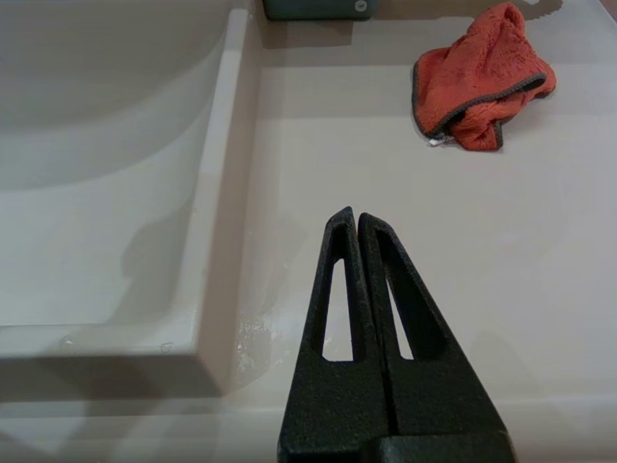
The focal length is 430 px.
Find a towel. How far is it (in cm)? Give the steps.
Position in the image: (480, 77)
Edges: (419, 131), (534, 49)
Size in pixels = sqrt((534 - 419)^2 + (131 - 49)^2) = 141 px
Physical size: about 11.4 cm
Distance = focal length * physical size / size in pixels = 430 * 11.4 / 141 = 34.8 cm
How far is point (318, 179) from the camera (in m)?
0.326
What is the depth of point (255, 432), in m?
0.223
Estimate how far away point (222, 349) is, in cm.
23.1
